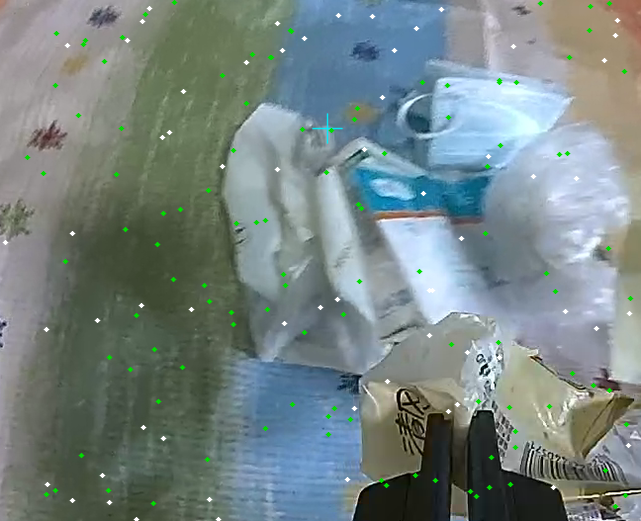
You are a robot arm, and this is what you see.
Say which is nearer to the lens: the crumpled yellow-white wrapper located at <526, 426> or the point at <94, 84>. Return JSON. {"result": "crumpled yellow-white wrapper located at <526, 426>"}
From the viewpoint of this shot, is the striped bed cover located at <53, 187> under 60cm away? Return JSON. {"result": true}
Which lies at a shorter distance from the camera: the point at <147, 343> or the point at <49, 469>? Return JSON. {"result": "point at <49, 469>"}
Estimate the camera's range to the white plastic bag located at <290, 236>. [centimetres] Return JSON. {"result_cm": 26.3}
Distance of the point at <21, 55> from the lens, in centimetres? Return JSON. {"result_cm": 34.1}
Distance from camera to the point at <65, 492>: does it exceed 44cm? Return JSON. {"result": false}
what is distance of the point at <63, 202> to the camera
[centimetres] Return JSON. {"result_cm": 29.9}
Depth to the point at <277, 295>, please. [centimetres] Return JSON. {"result_cm": 27.3}
